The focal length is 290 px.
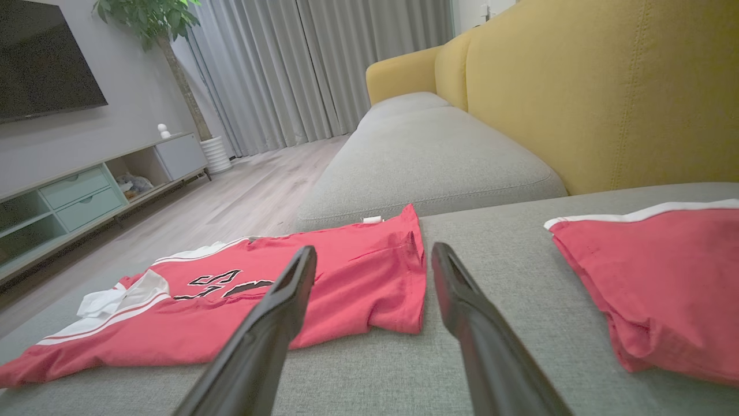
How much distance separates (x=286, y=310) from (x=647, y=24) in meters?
0.55

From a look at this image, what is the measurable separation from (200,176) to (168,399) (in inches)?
134.78

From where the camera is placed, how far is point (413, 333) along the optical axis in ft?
0.66

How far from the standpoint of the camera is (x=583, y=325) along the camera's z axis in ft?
0.60

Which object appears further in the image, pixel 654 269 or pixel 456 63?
pixel 456 63

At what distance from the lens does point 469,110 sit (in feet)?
4.47

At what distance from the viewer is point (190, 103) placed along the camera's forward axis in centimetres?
286.9

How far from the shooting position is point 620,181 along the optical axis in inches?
17.58

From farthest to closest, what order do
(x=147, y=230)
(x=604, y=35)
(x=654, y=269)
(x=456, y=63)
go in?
1. (x=147, y=230)
2. (x=456, y=63)
3. (x=604, y=35)
4. (x=654, y=269)

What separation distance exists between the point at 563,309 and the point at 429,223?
19.1 cm

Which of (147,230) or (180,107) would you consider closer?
(147,230)

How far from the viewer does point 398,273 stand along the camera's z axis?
0.849 ft

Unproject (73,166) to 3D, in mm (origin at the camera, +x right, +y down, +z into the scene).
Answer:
(-2103, -463, 1936)

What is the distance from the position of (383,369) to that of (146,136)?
325.0cm

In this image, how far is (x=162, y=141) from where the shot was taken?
2.33 metres

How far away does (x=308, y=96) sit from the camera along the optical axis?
11.170 feet

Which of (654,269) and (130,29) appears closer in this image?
(654,269)

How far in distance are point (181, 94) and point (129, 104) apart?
24.04 inches

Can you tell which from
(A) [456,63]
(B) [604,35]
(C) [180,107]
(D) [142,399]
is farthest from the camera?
(C) [180,107]

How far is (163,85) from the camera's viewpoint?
2.78 metres

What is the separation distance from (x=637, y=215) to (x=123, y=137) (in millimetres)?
3201

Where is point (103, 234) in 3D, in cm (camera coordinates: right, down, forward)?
(-195.7, 2.7, 203.6)

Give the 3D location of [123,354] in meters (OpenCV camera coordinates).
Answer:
(-0.214, 0.107, 0.240)
